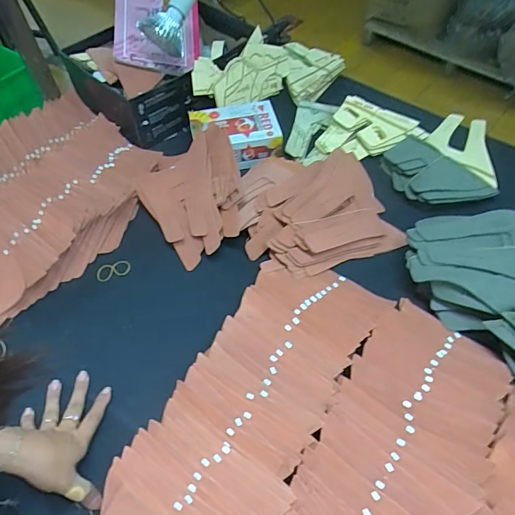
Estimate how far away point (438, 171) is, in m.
0.699
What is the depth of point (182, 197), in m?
0.653
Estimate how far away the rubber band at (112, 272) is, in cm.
65.8
